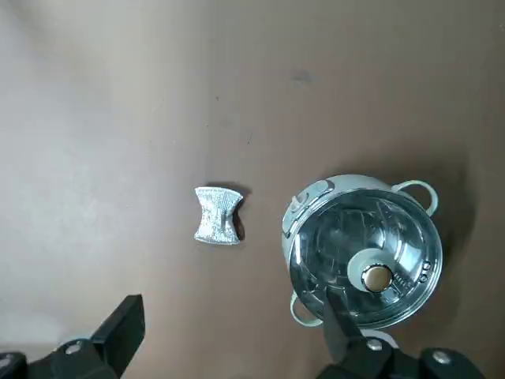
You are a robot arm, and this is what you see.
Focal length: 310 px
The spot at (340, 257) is 2.2 centimeters above the table.
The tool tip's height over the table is 45.1 centimeters.
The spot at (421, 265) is 11.8 centimeters above the table.
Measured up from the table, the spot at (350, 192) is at 12.6 centimeters.
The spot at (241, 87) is 0.0 centimeters above the table.
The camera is 59.3 centimeters above the table.
